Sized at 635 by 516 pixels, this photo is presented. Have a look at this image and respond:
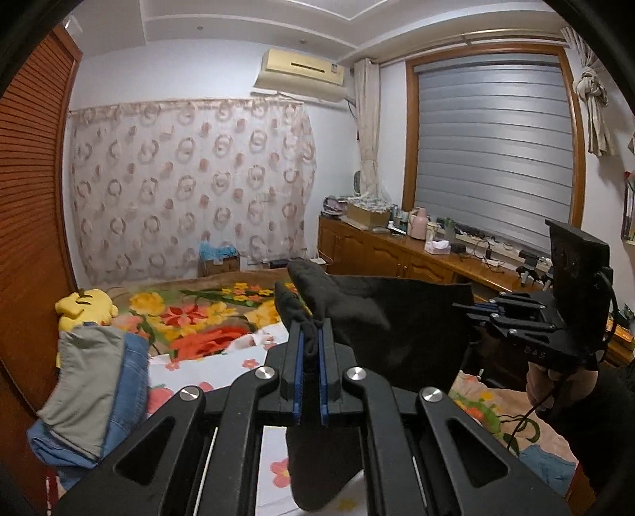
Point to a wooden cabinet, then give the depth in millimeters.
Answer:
(401, 258), 1499 millimeters

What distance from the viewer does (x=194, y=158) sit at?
62.42 inches

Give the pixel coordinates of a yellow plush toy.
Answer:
[83,306]

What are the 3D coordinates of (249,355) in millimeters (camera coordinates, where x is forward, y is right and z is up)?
(468, -125, -180)

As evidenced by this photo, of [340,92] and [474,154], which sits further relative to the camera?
[340,92]

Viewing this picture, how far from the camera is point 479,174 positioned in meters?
1.284

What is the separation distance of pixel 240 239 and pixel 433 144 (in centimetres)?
173.7

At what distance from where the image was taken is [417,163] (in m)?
1.718

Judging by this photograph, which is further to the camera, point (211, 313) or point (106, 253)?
point (106, 253)

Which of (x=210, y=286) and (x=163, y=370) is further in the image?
(x=210, y=286)

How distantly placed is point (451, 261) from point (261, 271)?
1.130m

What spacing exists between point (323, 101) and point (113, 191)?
1956mm

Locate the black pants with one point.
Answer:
(397, 318)

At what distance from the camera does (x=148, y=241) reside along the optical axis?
1.605 m

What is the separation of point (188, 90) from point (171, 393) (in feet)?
6.576

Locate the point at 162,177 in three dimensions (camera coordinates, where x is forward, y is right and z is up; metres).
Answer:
(1.509, -1.121, 0.670)

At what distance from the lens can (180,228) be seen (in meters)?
1.713

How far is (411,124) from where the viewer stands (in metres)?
1.615

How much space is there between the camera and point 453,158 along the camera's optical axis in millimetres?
1428

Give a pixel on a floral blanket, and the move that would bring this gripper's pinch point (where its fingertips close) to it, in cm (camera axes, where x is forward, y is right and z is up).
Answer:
(199, 314), offset (88.9, -51.0, -18.1)

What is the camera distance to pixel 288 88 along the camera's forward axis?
1.640m
